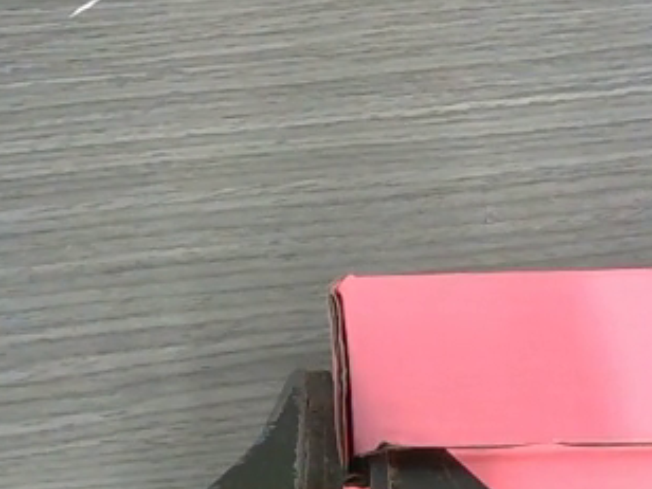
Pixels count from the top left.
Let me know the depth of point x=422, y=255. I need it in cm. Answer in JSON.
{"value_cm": 19.2}
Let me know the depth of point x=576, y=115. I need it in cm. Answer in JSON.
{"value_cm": 20.0}
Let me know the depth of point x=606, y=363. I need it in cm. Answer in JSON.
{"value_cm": 9.9}
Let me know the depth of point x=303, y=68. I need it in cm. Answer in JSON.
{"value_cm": 20.8}
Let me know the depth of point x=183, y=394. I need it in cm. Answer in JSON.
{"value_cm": 18.5}
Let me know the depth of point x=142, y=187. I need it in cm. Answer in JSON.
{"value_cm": 20.1}
